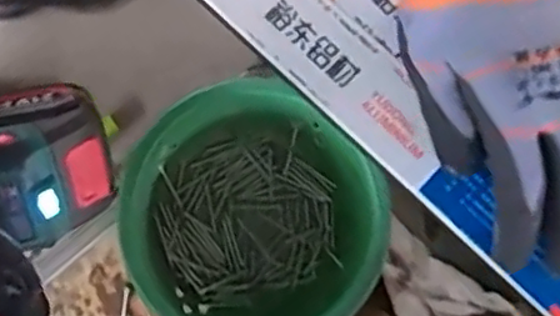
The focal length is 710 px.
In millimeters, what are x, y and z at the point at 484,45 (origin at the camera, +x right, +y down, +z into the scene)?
(97, -54, 355)

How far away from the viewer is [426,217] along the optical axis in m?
0.69

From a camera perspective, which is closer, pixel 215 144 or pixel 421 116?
pixel 421 116

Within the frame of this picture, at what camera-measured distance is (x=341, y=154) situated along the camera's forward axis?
631 millimetres

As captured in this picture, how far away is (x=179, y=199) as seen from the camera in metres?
0.65

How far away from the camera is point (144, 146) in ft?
1.91

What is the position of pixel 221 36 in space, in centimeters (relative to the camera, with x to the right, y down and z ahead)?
(-10.2, -21.3, 125.1)

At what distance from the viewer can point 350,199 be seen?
63.9cm

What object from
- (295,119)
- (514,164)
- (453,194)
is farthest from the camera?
(295,119)

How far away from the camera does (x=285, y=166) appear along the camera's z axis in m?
0.67

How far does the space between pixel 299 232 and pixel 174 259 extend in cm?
11.7

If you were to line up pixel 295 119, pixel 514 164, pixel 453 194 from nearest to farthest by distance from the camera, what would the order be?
pixel 514 164, pixel 453 194, pixel 295 119

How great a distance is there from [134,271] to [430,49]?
1.068ft

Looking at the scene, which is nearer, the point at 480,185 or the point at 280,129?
the point at 480,185

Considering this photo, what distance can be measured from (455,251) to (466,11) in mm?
366

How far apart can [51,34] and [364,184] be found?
0.80 m

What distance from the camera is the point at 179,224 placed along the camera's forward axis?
0.65m

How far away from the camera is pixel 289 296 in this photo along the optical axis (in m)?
0.66

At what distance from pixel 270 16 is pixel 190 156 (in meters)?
0.28

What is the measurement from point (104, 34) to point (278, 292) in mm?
744

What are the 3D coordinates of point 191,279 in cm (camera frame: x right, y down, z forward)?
(-8.0, 11.0, 64.7)

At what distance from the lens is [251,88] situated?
59.4cm
